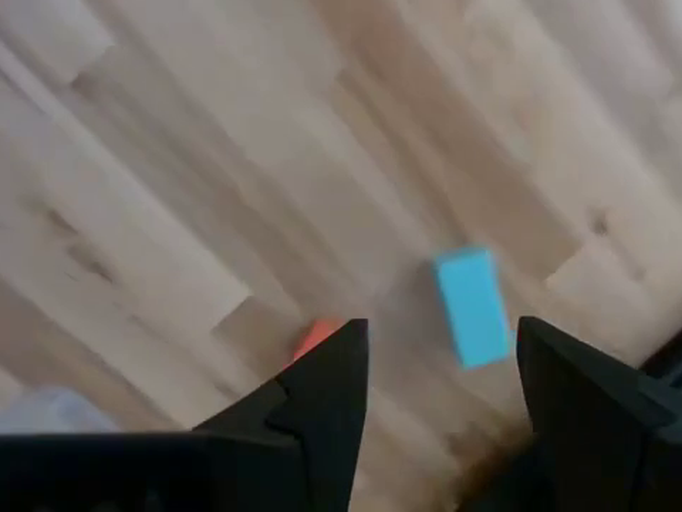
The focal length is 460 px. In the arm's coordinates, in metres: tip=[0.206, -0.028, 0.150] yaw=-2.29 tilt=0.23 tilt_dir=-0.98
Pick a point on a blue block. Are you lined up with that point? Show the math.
Blue block: pixel (463, 268)
Spot straight below the gripper: (406, 250)
Error right in the picture ≈ 0.029 m
Error up in the picture ≈ -0.007 m
Picture right, in the arm's axes = (cos(yaw), sin(yaw)) = (cos(-2.29), sin(-2.29)) = (-0.659, -0.752)
Picture up, in the arm's axes = (-sin(yaw), cos(yaw)) = (0.752, -0.659)
Move = error right * picture right + error up * picture up = 0.029 * (-0.659, -0.752) + (-0.007) * (0.752, -0.659) = (-0.024, -0.017) m
New position = tip + move = (0.206, -0.028) + (-0.024, -0.017) = (0.182, -0.045) m
Distance to move = sqrt((-0.024)^2 + (-0.017)^2) = 0.029 m
Lined up (within 0.02 m)? 0.029 >= 0.02, so no
